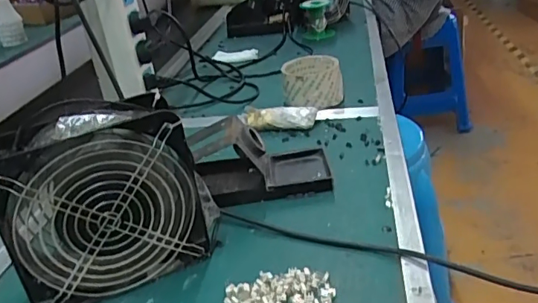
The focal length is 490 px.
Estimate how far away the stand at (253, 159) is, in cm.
52.0
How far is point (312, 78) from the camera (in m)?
0.677
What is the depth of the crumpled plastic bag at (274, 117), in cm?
64.6
